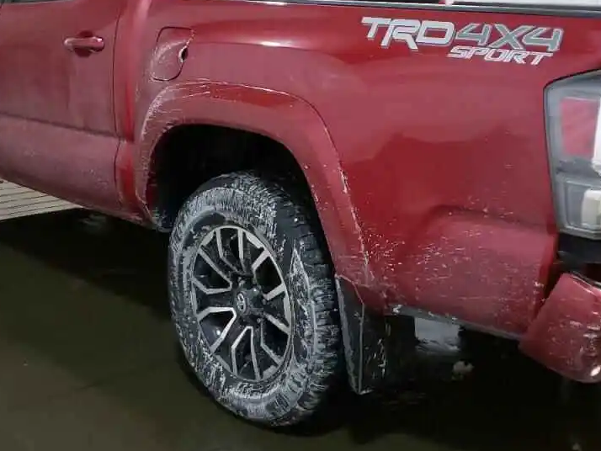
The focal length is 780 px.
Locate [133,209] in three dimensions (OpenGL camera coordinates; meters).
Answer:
(-0.59, 0.06, -2.80)

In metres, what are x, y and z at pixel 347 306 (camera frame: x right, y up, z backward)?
(0.13, -0.22, -2.10)

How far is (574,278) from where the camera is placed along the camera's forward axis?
163 centimetres

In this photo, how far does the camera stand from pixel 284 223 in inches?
87.1

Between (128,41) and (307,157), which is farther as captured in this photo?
(128,41)

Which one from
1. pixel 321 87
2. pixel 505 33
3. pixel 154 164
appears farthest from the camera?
pixel 154 164

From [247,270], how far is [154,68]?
0.72 metres

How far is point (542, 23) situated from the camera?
1600 mm

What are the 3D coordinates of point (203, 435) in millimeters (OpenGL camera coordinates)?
(-300, -654, -2489)

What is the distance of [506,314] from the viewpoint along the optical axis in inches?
69.5

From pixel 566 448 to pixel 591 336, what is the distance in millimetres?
929

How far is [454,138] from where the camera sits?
1.75 meters

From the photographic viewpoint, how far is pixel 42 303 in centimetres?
350

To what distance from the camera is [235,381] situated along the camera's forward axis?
251 centimetres

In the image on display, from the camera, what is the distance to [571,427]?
8.23 ft

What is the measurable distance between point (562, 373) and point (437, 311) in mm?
343

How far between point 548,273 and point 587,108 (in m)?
0.37

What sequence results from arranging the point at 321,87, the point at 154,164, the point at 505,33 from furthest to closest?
1. the point at 154,164
2. the point at 321,87
3. the point at 505,33

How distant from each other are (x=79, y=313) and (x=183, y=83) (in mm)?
1407

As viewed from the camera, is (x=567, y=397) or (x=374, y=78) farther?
(x=567, y=397)

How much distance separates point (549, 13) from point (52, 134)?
2105 millimetres

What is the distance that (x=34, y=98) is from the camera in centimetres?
313

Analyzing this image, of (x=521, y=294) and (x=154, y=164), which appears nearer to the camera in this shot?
(x=521, y=294)
